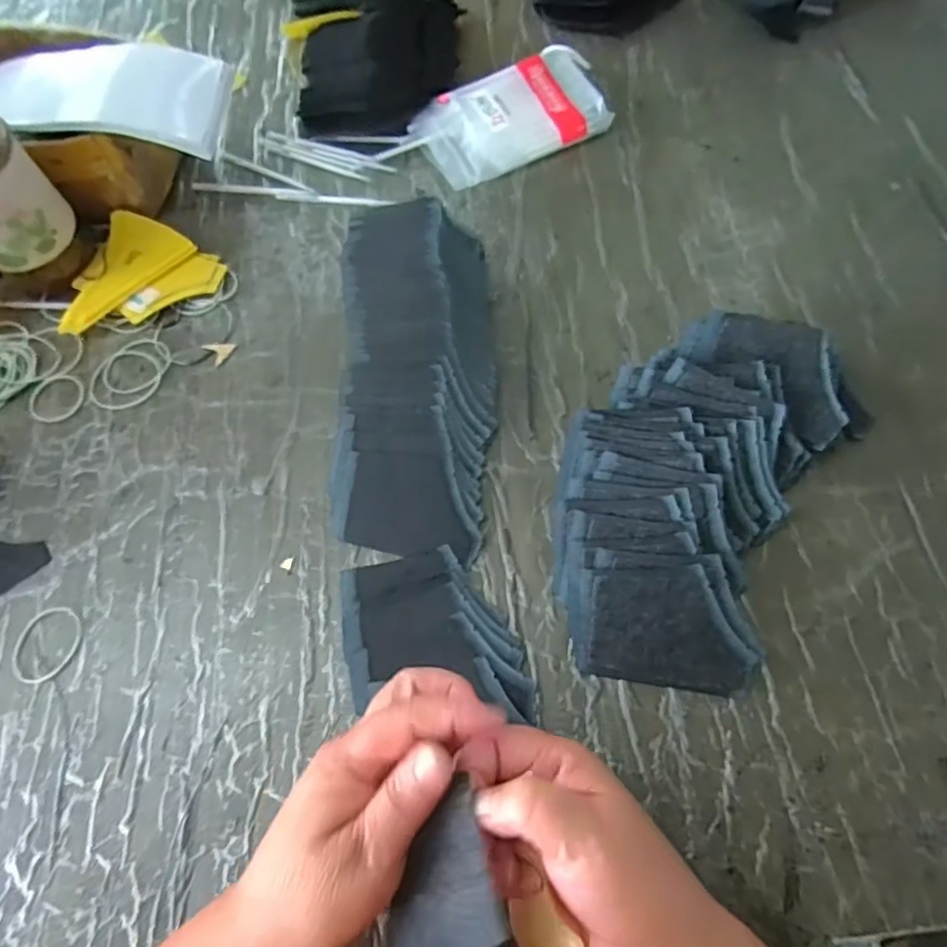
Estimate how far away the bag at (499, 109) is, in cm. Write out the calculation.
Edge pixels: (428, 158), (593, 82)
True size ≈ 17.1 cm
Size in pixels = √((593 - 428)² + (158 - 82)²) = 182 px
Focal length ≈ 620 px
Depth = focal length · true size / size in pixels = 620 · 17.1 / 182 = 58.3 cm
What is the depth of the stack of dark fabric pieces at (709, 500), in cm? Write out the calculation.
Edge pixels: (766, 317), (599, 677)
True size ≈ 26.2 cm
Size in pixels = √((766 - 599)² + (677 - 317)²) = 397 px
Depth = focal length · true size / size in pixels = 620 · 26.2 / 397 = 40.9 cm
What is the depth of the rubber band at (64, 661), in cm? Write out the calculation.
Edge pixels: (72, 608), (20, 683)
True size ≈ 6.0 cm
Size in pixels = √((72 - 20)² + (683 - 608)²) = 91 px
Depth = focal length · true size / size in pixels = 620 · 6.0 / 91 = 40.9 cm
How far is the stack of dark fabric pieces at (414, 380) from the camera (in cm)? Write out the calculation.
Edge pixels: (426, 197), (409, 554)
True size ≈ 26.9 cm
Size in pixels = √((426 - 409)² + (554 - 197)²) = 357 px
Depth = focal length · true size / size in pixels = 620 · 26.9 / 357 = 46.7 cm
